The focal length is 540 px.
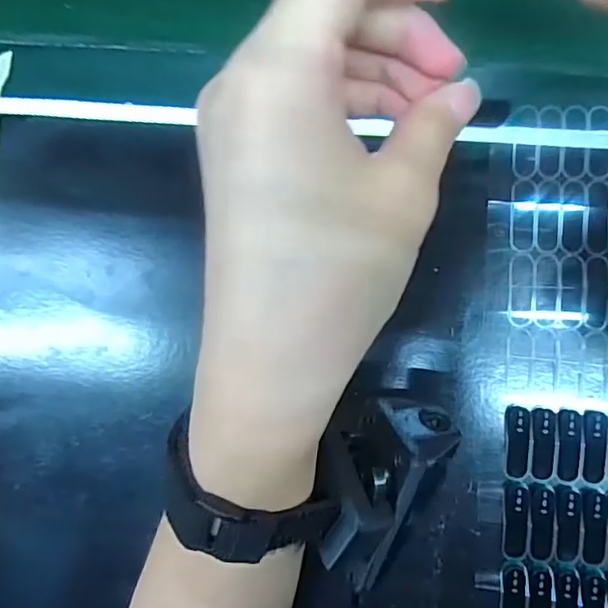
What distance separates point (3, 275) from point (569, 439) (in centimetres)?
33.8

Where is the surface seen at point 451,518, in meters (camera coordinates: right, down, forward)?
(0.080, 0.114, 0.277)

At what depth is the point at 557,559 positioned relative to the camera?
0.26 meters

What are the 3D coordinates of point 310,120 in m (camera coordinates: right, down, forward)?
(0.002, -0.039, 0.118)

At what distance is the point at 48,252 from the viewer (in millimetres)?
351

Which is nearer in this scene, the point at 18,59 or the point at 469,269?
the point at 469,269

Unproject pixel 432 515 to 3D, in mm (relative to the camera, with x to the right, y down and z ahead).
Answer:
(70, 113, 279)

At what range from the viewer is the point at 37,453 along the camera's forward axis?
341mm

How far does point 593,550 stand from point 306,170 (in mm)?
254

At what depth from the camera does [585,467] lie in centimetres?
26.1

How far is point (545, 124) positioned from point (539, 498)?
0.20 metres

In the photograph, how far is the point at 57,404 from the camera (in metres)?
0.34

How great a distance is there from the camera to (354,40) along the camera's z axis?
0.493 ft

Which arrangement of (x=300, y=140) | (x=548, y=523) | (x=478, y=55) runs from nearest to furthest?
1. (x=300, y=140)
2. (x=548, y=523)
3. (x=478, y=55)

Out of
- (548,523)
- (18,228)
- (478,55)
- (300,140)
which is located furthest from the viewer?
(18,228)

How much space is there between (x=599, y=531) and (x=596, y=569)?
19 mm

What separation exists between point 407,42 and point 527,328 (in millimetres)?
178

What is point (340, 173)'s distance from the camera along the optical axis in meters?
0.12

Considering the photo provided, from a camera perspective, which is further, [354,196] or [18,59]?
[18,59]

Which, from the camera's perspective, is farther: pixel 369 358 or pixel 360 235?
pixel 369 358

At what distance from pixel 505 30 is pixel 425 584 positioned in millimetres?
321

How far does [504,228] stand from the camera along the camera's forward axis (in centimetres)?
28.2

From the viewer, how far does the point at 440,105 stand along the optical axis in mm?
146
